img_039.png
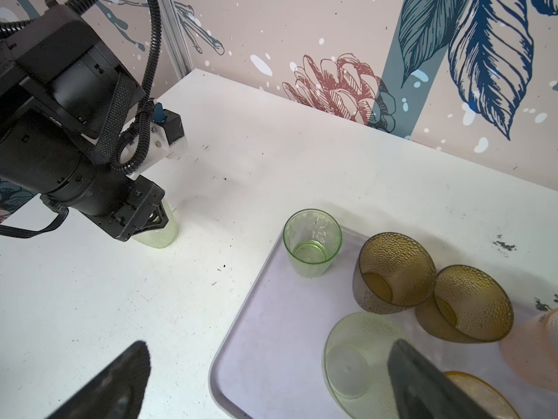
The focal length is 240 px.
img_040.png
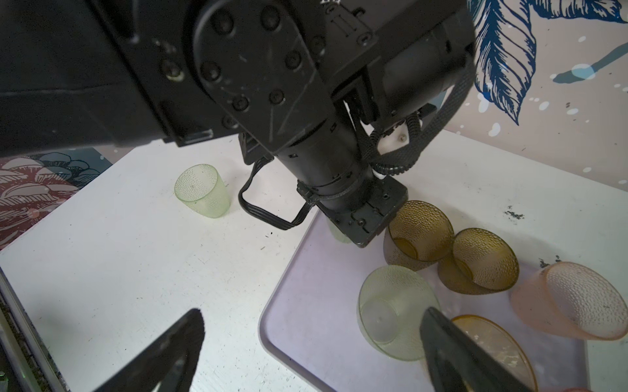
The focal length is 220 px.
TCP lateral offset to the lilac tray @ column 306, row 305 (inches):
0.3 to the left
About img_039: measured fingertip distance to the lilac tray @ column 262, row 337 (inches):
9.9
